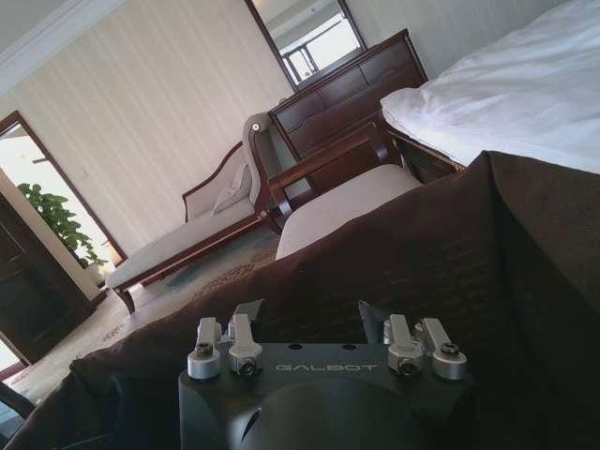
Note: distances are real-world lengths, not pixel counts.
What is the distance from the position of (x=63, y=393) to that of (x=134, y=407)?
66mm

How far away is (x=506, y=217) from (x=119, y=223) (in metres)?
3.89

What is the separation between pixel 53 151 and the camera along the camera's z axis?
135.78 inches

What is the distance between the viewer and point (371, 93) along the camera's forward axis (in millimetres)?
2701

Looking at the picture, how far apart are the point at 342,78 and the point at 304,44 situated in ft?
1.99

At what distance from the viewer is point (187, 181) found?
3.48 meters

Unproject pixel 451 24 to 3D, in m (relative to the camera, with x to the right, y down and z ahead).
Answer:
(1.259, -1.642, 2.934)

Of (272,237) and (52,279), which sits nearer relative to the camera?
(272,237)

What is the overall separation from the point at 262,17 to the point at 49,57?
190.7 centimetres

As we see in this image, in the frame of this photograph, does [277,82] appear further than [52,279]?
No

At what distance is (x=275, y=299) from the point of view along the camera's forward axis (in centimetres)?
31.0

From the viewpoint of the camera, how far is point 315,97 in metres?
2.74

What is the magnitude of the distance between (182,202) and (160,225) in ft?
1.09

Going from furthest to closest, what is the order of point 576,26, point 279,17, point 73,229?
1. point 73,229
2. point 279,17
3. point 576,26

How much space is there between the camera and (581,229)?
18.1 centimetres

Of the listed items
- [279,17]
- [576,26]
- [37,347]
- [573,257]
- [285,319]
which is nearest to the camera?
[573,257]

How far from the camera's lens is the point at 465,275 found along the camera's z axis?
0.911ft

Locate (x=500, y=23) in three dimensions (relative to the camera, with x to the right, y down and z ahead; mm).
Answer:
(1635, -1632, 2902)

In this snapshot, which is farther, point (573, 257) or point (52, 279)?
point (52, 279)

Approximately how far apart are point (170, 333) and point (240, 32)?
3241mm

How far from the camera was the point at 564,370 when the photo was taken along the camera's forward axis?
247 millimetres

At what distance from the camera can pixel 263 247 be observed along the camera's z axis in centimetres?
286.3

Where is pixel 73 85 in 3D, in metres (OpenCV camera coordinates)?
(-1.976, -1.273, 3.252)
